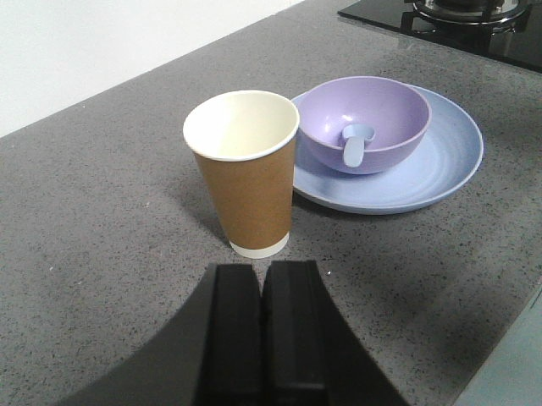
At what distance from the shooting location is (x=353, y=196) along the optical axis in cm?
41.1

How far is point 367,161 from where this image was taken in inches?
15.50

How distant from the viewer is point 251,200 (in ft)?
1.07

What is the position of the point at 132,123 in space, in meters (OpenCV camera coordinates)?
(-0.176, -0.084, 0.570)

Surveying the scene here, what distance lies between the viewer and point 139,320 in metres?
0.34

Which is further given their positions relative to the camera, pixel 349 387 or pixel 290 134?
pixel 290 134

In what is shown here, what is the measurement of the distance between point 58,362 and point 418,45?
0.62 m

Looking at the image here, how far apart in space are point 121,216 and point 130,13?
34.3 centimetres

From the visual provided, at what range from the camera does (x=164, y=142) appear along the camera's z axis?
53.0 cm

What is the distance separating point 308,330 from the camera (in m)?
0.08

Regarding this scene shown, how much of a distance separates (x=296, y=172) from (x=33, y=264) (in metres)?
0.27

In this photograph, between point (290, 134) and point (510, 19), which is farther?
point (510, 19)

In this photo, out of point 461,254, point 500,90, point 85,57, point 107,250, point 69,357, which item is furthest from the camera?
point 85,57

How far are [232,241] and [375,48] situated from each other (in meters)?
0.43

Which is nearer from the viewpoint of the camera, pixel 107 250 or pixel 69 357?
pixel 69 357

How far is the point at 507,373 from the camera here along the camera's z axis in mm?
289

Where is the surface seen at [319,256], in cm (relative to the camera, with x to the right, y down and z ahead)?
(5.1, 6.4, 37.3)

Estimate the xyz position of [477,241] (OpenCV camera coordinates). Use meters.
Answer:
(0.187, 0.049, 0.368)

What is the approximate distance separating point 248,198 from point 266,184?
0.74 inches

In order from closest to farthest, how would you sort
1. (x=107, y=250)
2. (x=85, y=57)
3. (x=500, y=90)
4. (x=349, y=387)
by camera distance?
(x=349, y=387), (x=107, y=250), (x=500, y=90), (x=85, y=57)

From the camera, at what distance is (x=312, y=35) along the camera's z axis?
715 millimetres

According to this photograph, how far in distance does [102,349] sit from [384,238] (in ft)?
0.83

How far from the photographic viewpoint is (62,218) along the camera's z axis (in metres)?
0.45
